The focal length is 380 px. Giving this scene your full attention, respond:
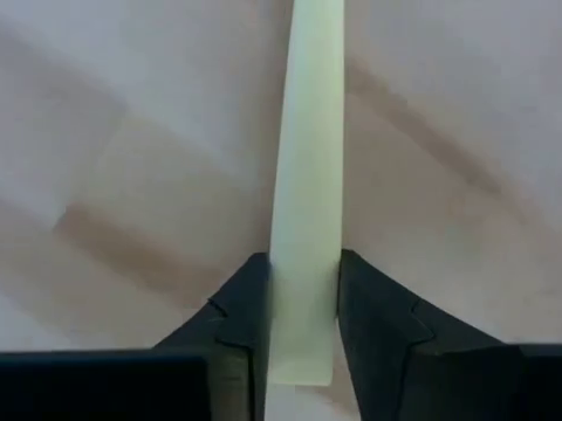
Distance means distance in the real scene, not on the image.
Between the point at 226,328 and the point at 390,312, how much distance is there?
0.030 metres

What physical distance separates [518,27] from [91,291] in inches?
5.27

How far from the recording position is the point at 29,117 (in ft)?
0.321

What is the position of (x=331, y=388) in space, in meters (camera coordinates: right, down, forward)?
(0.016, 0.057, 0.121)

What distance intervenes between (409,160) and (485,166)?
0.020m

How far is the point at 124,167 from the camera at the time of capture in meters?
0.102

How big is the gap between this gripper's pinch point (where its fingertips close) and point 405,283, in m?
0.028

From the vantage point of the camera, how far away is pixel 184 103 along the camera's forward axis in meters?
0.097

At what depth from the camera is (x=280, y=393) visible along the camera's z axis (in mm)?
122

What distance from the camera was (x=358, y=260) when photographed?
99mm

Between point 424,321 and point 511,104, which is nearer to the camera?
point 424,321

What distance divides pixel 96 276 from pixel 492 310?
0.117 meters

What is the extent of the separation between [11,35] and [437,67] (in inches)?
4.17

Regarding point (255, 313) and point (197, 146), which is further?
point (197, 146)

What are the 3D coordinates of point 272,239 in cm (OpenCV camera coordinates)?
(-0.2, 0.7, 10.0)

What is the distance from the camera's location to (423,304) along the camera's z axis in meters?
0.073

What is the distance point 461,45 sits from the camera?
0.093m

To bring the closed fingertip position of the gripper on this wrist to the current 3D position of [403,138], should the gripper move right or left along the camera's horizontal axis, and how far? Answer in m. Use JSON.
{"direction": "right", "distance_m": 0.023}

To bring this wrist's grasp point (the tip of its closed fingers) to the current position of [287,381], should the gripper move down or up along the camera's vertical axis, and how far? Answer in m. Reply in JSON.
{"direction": "down", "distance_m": 0.028}

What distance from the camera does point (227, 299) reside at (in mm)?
75

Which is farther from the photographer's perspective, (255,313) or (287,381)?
(287,381)

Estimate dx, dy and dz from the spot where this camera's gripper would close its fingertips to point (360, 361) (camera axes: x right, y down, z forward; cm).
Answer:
(0.8, 1.5, -2.6)

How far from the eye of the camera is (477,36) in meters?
0.093

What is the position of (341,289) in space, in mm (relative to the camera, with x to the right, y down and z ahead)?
(15, 19, 95)
